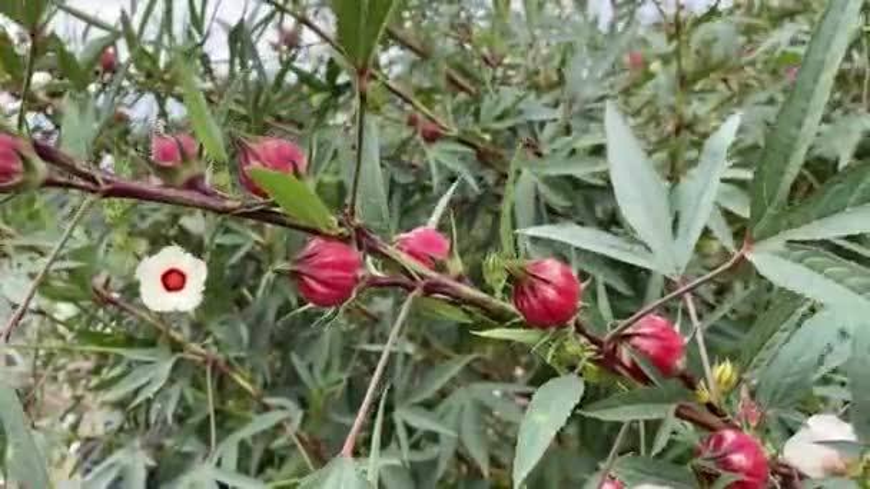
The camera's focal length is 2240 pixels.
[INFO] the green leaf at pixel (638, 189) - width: 2.4 centimetres
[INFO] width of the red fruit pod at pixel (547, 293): 3.3 centimetres
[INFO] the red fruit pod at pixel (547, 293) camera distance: 105.2 centimetres
